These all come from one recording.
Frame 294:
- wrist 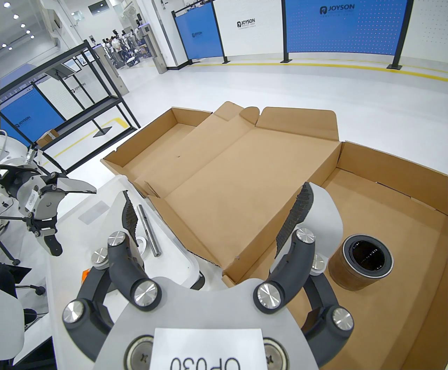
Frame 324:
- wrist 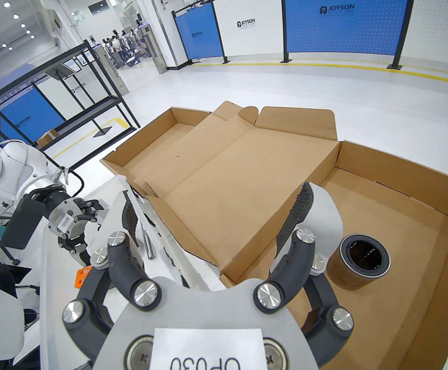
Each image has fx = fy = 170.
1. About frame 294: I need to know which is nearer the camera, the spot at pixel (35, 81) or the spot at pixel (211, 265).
the spot at pixel (211, 265)
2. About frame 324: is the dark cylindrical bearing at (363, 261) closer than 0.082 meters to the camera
nope
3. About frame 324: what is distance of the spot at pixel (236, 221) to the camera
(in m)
0.265 meters
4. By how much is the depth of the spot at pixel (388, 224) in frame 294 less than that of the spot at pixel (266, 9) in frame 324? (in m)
1.895 meters
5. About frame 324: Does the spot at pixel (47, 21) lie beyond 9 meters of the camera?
nope
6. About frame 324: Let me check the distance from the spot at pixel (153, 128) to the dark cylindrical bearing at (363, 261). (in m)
0.649 meters
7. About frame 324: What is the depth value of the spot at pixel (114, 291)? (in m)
0.305 meters
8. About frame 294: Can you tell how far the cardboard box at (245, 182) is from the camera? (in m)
0.319 meters
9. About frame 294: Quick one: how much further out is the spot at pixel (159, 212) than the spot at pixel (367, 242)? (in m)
0.077 meters
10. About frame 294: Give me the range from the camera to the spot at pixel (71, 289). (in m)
0.334 meters
